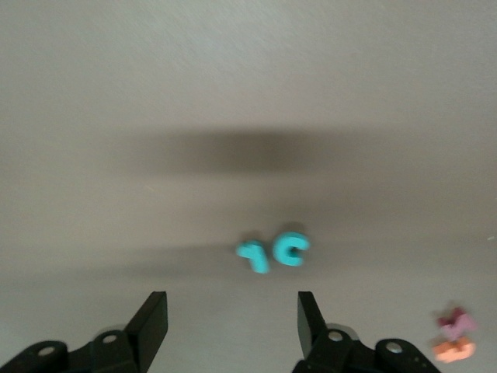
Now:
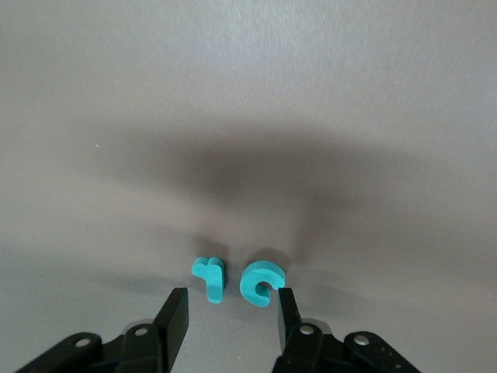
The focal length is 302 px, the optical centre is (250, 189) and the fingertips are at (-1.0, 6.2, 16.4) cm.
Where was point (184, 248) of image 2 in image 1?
[225, 231]
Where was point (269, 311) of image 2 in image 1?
[304, 269]
